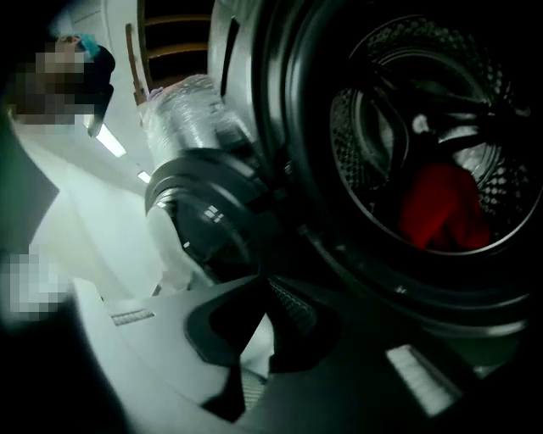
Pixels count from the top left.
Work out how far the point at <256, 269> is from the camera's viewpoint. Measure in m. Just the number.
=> 0.253
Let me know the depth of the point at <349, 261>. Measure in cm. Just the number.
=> 21.4
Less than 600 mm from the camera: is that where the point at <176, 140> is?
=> Yes.
